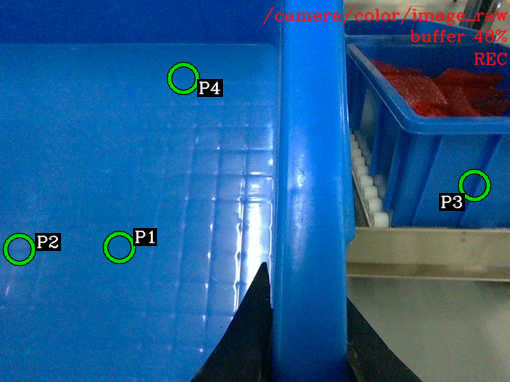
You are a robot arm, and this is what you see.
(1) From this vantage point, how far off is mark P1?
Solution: 237 mm
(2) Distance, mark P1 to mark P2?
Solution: 77 mm
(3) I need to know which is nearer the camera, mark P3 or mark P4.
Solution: mark P4
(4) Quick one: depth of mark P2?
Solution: 240 mm
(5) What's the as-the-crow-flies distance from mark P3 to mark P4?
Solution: 381 mm
